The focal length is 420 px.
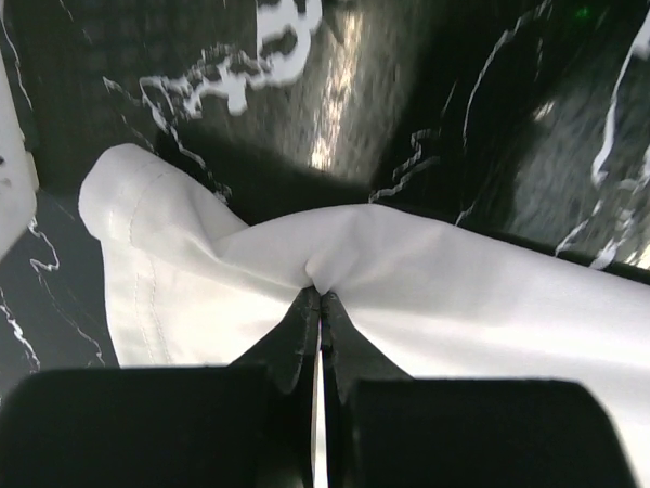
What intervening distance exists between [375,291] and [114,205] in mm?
89

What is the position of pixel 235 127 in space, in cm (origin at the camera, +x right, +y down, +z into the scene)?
(-2.7, -3.5, 12.5)

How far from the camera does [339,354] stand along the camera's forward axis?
0.087 m

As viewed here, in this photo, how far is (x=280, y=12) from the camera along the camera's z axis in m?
0.104

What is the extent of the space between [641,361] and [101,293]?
0.209 m

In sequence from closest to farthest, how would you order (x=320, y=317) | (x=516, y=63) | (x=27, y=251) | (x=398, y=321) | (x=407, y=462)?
(x=407, y=462)
(x=516, y=63)
(x=320, y=317)
(x=398, y=321)
(x=27, y=251)

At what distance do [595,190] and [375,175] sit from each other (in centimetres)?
5.6

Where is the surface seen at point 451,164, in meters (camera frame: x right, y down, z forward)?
(0.034, -0.021, 0.112)

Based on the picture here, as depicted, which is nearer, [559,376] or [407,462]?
[407,462]

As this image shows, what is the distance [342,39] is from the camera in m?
0.103

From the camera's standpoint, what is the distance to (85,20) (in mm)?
121

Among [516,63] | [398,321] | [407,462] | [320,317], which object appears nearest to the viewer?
[407,462]

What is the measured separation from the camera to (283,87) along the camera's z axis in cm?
11.4

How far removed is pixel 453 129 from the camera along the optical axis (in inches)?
4.22

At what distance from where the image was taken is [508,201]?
4.46 inches

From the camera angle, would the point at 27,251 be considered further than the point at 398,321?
Yes

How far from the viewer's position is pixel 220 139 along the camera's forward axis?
129 mm

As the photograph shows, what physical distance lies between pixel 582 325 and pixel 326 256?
0.077m

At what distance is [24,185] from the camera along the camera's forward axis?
0.487 ft

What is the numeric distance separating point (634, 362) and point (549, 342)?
0.93 inches

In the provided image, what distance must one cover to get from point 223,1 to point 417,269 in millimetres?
90

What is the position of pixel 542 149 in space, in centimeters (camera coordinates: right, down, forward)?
(5.4, -2.3, 10.4)
